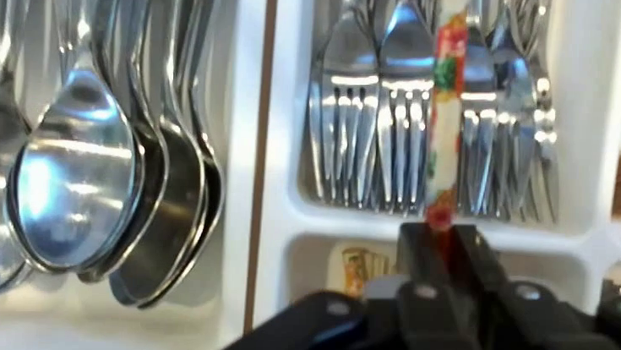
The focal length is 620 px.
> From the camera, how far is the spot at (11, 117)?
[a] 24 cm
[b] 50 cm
a
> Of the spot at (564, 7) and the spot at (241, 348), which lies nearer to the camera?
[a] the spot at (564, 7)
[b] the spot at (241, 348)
b
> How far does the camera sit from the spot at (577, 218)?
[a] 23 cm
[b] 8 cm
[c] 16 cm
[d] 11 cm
a
